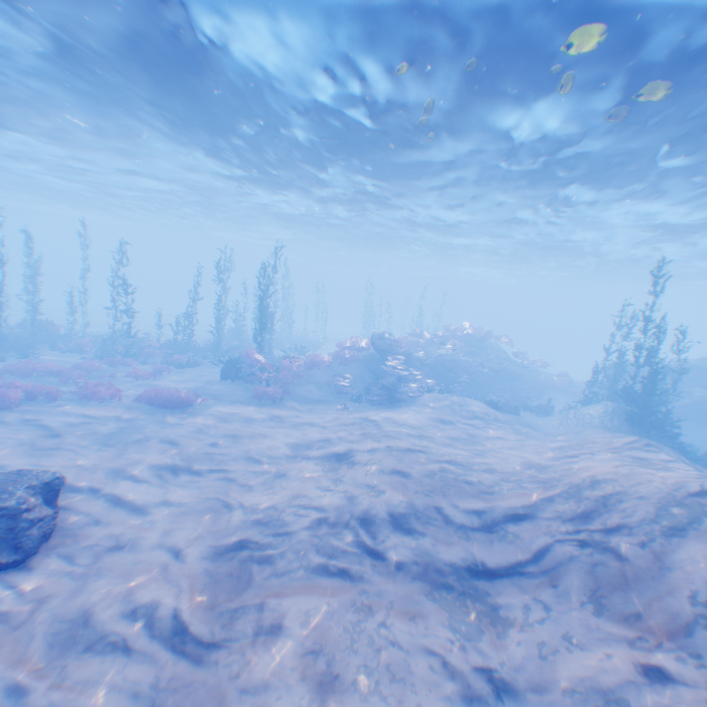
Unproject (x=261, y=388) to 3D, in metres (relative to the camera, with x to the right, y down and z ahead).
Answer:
(-4.60, 1.73, 17.62)

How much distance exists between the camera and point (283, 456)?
11.6 m

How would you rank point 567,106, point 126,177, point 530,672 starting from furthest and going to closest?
point 126,177 → point 567,106 → point 530,672

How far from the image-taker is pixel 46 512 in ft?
23.9

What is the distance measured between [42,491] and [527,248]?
1538 inches

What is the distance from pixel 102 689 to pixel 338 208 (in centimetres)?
2941

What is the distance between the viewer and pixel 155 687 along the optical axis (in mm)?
4609

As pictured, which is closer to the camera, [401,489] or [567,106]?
[401,489]

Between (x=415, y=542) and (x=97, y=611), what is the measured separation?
18.4ft

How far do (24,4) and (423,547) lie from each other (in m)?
17.9

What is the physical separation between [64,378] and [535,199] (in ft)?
87.9

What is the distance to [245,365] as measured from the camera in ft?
63.3

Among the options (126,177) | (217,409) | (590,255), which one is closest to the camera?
(217,409)

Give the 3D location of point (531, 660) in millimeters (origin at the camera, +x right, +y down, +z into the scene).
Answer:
(2571, 4417, 5094)

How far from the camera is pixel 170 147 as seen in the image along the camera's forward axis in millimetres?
20062

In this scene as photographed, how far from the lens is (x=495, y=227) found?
28.6 metres

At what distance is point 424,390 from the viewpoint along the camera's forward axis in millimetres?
20047

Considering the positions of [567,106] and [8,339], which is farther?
[8,339]

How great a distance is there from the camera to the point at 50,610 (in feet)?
18.6

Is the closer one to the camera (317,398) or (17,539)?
(17,539)

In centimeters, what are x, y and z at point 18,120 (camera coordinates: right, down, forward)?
(-1802, -1250, 1900)

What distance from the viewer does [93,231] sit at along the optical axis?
7556 centimetres

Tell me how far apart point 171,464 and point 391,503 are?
6.75 metres
